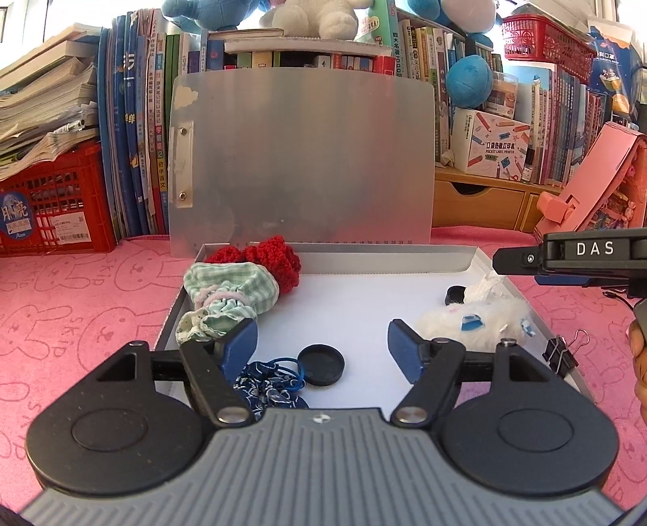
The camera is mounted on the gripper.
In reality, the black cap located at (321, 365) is 3.2 cm wide.
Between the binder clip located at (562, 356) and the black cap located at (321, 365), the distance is 19.0 cm.
